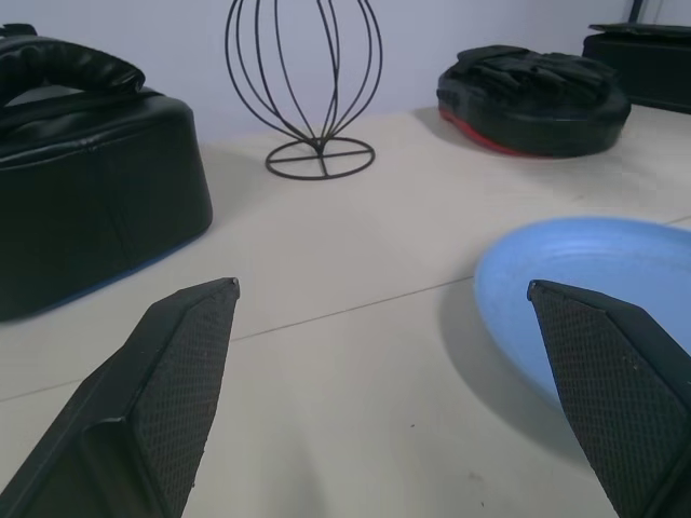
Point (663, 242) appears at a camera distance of 27.9 centimetres.
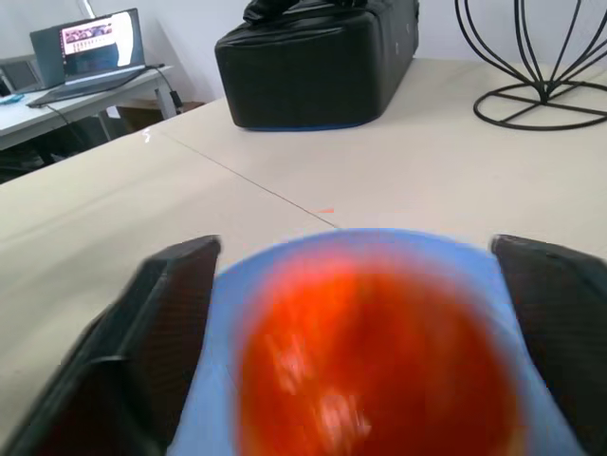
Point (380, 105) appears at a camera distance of 43.4 centimetres.
